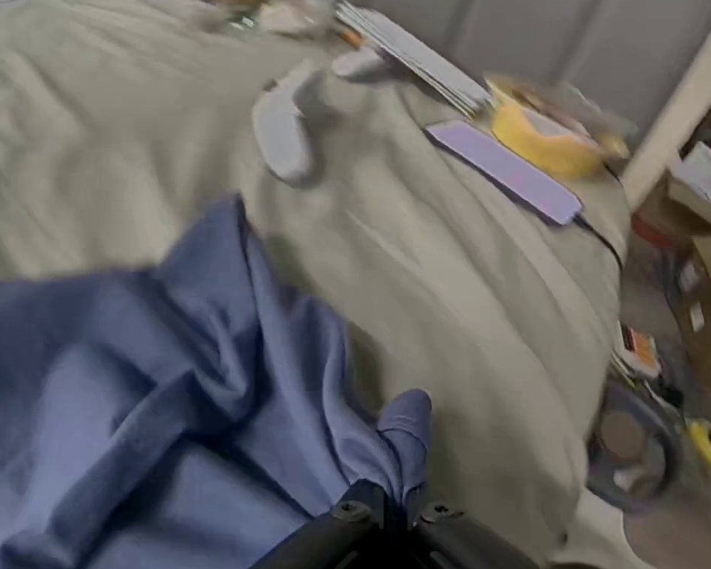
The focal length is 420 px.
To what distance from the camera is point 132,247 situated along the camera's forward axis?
19.8 centimetres

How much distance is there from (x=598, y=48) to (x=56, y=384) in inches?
24.09

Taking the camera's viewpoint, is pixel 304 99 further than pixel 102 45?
No

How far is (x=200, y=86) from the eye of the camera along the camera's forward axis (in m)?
0.348

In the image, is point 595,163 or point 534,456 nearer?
point 534,456

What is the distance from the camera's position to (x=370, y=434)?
4.27 inches

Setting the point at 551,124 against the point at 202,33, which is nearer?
the point at 551,124

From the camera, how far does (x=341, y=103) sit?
1.242 feet

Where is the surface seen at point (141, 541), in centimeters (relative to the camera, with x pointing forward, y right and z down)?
(10.1, -6.5, 7.5)

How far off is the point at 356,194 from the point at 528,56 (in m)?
0.405

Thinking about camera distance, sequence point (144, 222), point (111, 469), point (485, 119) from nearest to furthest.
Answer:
point (111, 469) → point (144, 222) → point (485, 119)

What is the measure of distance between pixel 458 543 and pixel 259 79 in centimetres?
41.6

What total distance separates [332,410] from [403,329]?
0.088 meters

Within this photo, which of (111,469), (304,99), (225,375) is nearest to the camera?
(111,469)

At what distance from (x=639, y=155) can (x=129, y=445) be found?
23.69 inches

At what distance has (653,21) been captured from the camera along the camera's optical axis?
0.367 metres

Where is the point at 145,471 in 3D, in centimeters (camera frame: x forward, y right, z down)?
(10.9, -6.3, 5.4)

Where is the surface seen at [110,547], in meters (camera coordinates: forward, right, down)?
(0.099, -0.076, 0.078)

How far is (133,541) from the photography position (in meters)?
0.101

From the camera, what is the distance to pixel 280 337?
131mm

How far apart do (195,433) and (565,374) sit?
17.9cm

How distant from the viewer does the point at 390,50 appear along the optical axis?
1.451 feet

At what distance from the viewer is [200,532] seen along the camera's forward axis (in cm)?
10.6
